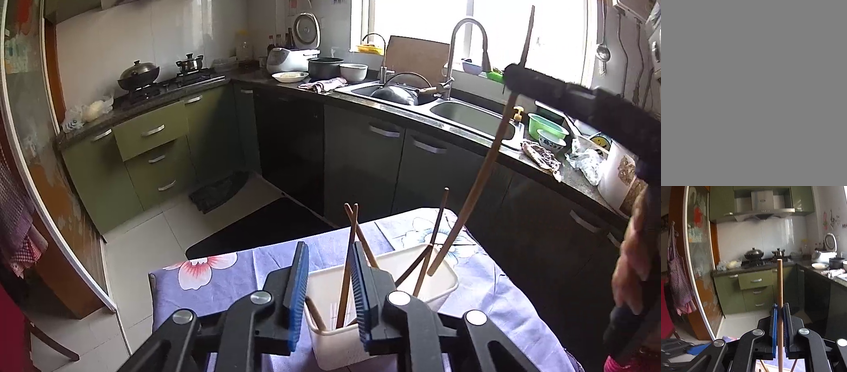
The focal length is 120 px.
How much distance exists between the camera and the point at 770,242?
2.227 meters

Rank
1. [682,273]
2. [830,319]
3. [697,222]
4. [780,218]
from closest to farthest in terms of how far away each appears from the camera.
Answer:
[830,319], [682,273], [697,222], [780,218]

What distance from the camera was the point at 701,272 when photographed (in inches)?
59.55

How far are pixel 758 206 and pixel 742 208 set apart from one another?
1.239ft

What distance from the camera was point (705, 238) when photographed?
1.696m

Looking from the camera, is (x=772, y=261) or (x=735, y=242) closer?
(x=772, y=261)

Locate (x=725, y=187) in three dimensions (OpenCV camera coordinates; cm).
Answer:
(-54.4, -147.7, 158.9)

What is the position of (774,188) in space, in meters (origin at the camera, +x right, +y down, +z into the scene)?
(0.260, -1.505, 1.650)

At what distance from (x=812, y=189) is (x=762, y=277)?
1.762m

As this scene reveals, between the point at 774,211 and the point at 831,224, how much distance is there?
2.897ft

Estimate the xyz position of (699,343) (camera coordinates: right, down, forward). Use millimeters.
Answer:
(-817, 894, 1462)

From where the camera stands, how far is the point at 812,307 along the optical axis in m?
1.395

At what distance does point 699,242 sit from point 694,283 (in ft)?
1.956

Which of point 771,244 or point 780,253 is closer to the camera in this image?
point 780,253

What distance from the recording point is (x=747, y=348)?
64mm

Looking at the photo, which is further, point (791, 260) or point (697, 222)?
point (791, 260)

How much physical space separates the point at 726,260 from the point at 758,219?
94.7 cm

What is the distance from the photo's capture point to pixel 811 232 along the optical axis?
196.9 cm

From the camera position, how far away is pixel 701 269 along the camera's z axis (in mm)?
1515

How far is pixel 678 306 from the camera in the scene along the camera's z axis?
4.171 feet

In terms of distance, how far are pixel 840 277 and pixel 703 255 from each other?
166.6 centimetres

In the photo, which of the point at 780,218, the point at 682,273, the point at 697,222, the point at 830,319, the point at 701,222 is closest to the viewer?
the point at 830,319

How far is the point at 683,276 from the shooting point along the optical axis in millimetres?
1206
